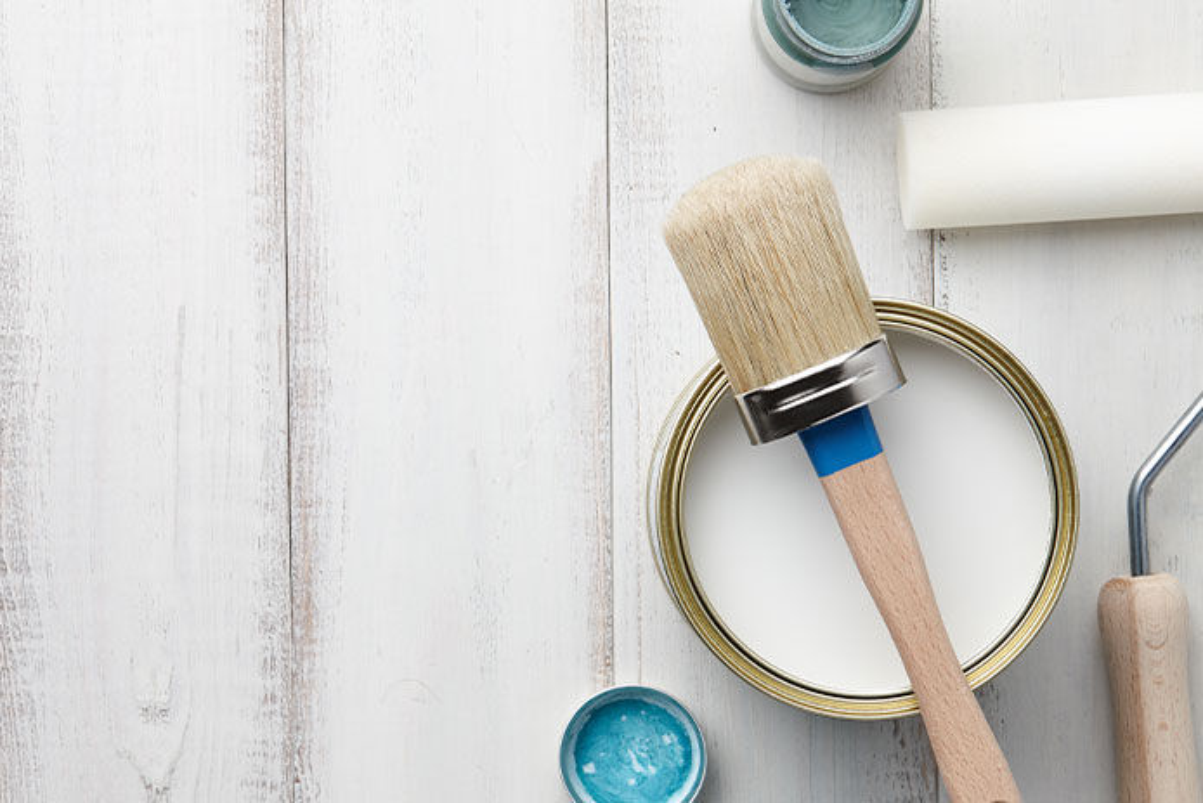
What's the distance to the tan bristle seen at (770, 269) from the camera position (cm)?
61.9 cm
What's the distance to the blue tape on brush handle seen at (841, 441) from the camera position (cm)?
63.2 cm
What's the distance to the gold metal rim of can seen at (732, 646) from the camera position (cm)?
66.9 cm
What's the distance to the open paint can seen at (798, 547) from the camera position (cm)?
68.0 cm
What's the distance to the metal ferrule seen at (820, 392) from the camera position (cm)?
62.0 cm
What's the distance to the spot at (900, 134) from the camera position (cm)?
73.3 cm
